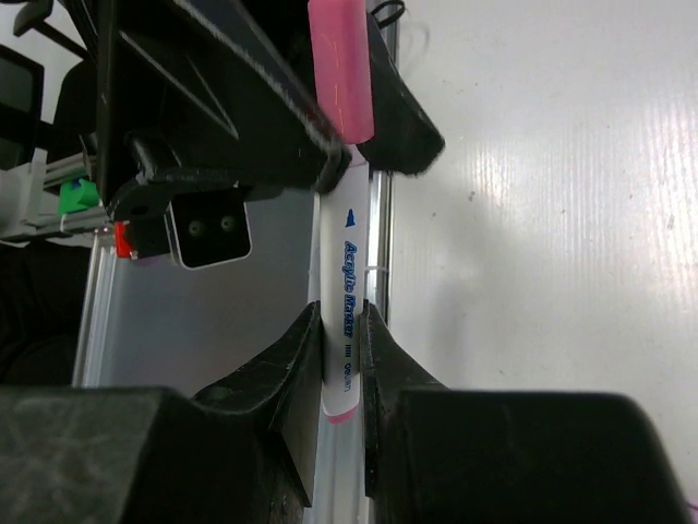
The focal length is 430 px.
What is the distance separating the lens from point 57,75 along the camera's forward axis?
1662 mm

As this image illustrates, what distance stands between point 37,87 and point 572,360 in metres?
2.011

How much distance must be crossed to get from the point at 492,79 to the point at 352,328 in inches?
15.09

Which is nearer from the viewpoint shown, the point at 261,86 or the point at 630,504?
the point at 630,504

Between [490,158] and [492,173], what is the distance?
15 millimetres

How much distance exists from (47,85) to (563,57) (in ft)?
6.342

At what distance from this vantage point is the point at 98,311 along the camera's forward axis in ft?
2.388

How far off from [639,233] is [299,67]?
1.016 ft

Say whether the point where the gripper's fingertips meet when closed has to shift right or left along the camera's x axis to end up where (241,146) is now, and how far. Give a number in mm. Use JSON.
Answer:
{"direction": "left", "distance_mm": 25}

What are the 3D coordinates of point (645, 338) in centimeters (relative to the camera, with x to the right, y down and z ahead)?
(21.9, 6.0, 32.2)

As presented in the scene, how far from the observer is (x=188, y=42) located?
0.381 feet

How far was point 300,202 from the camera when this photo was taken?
0.527 meters

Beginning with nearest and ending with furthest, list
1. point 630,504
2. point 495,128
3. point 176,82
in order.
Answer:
1. point 630,504
2. point 176,82
3. point 495,128

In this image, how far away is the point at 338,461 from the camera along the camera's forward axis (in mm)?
435

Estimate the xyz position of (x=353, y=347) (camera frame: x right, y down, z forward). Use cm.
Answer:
(-0.1, 2.7, 13.3)

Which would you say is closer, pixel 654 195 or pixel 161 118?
pixel 161 118

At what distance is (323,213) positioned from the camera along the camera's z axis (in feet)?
0.368

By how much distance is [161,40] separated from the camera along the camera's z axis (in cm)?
11.8

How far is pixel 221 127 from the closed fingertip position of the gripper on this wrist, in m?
0.071

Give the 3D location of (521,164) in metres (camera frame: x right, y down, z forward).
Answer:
(0.152, -0.089, 0.396)

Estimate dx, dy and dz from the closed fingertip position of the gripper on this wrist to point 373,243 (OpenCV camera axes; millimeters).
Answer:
(23, -35, 310)

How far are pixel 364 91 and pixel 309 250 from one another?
0.416 meters

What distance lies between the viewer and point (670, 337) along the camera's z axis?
1.031 ft

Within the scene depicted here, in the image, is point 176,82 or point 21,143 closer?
point 176,82

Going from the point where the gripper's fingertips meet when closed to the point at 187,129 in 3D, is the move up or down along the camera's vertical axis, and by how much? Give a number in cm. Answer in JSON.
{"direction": "up", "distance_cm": 5.9}

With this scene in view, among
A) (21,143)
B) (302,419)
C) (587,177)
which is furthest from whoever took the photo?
(21,143)

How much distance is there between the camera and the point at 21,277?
87.9 centimetres
